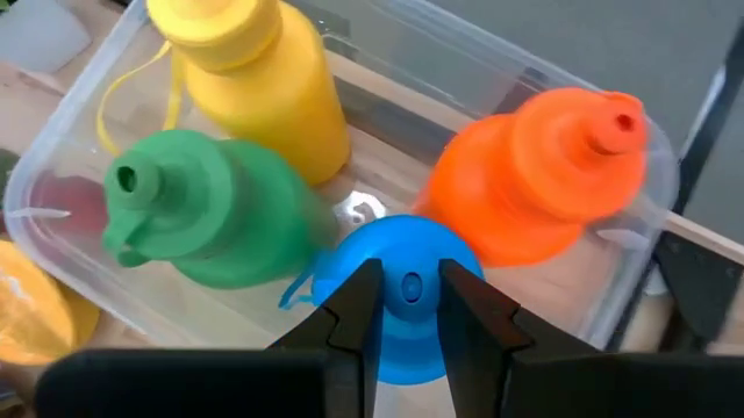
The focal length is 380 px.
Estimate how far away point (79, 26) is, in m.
0.317
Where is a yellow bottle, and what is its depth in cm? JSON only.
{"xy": [247, 42], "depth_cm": 14.8}
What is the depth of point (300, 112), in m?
0.190
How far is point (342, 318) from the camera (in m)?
0.069
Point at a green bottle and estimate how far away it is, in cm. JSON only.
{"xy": [215, 210], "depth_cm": 12.9}
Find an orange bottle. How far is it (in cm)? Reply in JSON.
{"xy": [538, 172], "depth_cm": 13.6}
